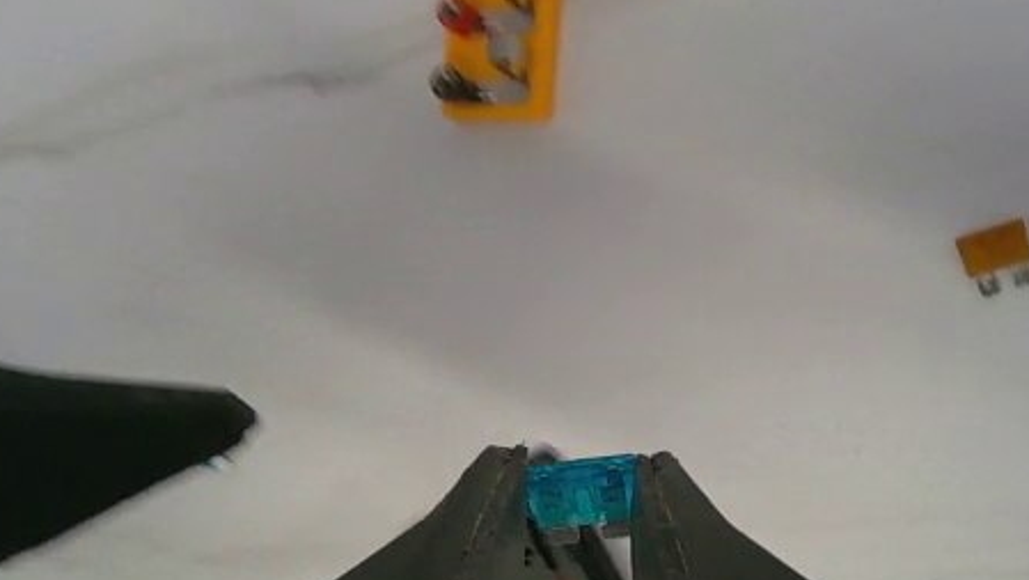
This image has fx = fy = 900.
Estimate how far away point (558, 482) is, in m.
0.138
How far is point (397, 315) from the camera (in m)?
0.329
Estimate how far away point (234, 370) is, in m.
0.356
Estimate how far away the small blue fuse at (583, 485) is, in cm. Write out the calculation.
Physical size ≈ 1.0 cm
Edges: (582, 458), (585, 525)
Size in pixels = sqrt((585 - 582)^2 + (525 - 458)^2) = 67 px
Distance = focal length * physical size / size in pixels = 900 * 1.0 / 67 = 13.4 cm
